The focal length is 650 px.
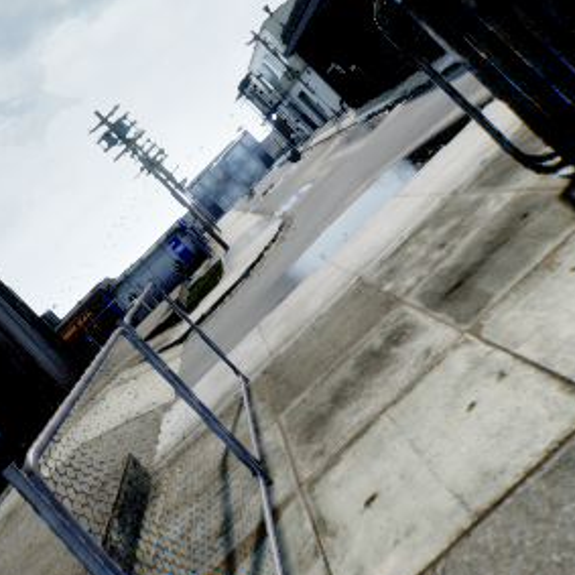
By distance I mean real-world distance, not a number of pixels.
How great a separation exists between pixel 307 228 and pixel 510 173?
1131 cm

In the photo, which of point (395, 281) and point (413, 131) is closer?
point (395, 281)

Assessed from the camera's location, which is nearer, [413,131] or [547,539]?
[547,539]

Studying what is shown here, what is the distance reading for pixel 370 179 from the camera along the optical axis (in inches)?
727

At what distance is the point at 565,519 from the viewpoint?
398 cm

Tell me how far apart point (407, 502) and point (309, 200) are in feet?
69.1

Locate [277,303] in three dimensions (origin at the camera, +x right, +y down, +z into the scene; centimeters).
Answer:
(-33, 26, 1482)

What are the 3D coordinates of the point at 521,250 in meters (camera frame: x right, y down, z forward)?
(2.19, -0.44, 6.98)

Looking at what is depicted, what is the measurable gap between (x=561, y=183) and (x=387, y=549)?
4511 millimetres

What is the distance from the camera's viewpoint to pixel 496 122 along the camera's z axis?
11816mm

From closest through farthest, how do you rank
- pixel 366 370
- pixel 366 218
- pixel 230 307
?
1. pixel 366 370
2. pixel 366 218
3. pixel 230 307

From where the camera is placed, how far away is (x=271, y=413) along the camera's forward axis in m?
8.69

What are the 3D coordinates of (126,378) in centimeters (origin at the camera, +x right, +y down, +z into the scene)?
(-486, 264, 1950)

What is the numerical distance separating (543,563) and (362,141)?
25289 millimetres

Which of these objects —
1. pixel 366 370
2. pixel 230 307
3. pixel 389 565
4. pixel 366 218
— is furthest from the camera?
pixel 230 307

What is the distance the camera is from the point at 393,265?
9798 millimetres

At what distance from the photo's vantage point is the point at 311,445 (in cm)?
702

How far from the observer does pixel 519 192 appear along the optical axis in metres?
8.33

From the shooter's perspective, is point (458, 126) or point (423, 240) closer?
point (423, 240)

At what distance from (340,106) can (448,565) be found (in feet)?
164

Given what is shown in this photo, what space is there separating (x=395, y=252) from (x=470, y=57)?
3.89 m

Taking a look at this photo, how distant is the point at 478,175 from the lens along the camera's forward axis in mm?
10136

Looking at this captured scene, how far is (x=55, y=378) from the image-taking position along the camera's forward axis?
2749 centimetres
